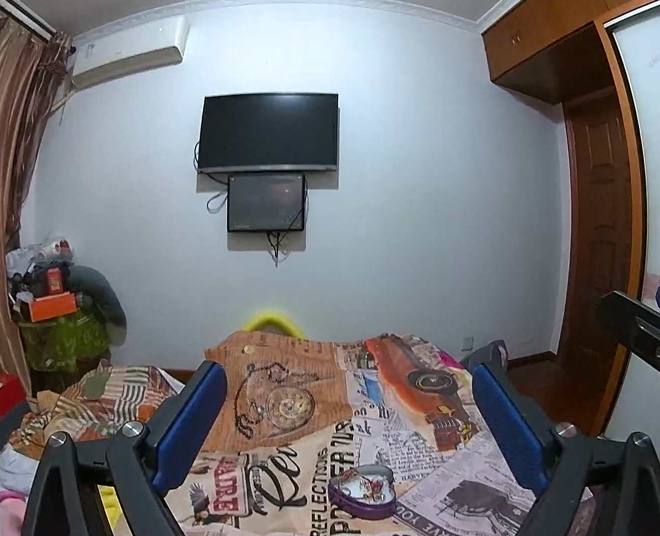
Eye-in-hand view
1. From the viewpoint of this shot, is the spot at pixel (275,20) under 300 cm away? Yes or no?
yes
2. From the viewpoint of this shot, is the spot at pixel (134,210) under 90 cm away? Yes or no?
no
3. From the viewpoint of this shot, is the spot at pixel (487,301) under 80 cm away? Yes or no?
no
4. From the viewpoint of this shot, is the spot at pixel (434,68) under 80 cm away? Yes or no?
no
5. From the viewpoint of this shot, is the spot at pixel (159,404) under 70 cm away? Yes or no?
no
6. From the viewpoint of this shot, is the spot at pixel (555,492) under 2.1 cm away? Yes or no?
no
